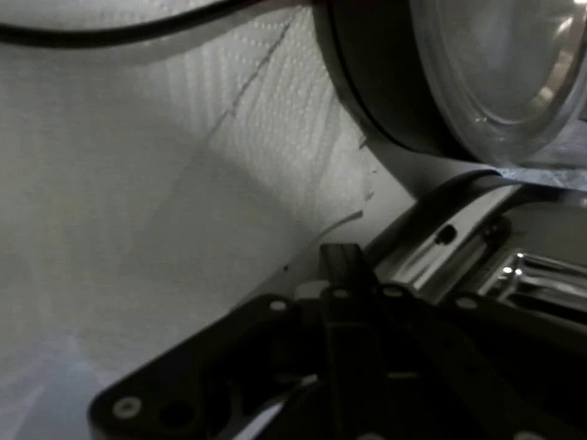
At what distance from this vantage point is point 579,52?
210 millimetres

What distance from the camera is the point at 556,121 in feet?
0.687

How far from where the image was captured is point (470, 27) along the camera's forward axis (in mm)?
163

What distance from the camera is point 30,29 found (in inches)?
4.35

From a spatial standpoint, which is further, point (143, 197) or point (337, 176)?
point (337, 176)

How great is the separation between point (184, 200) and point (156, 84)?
38mm

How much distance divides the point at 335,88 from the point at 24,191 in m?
0.124

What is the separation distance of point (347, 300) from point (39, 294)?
8.7 cm

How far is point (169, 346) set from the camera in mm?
154

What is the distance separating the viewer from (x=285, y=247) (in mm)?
185

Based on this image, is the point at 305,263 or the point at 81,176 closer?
the point at 81,176

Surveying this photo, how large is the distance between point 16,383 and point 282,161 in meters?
0.116

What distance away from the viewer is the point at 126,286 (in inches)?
5.50

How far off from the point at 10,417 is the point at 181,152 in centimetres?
9.4

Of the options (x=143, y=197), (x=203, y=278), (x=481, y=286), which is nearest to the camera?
(x=143, y=197)

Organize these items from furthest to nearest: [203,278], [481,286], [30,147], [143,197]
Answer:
[481,286] > [203,278] > [143,197] > [30,147]

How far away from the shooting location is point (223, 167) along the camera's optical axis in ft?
0.516

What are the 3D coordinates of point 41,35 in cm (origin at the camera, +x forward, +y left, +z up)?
(11.2, 6.5, 4.8)

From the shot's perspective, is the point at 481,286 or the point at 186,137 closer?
the point at 186,137

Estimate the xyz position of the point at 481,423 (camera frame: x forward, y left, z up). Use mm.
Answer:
(76, -31, -34)

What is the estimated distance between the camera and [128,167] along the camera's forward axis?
13.4cm

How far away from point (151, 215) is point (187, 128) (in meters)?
0.031

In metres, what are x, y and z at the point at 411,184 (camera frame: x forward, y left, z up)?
(0.232, -0.059, 0.018)
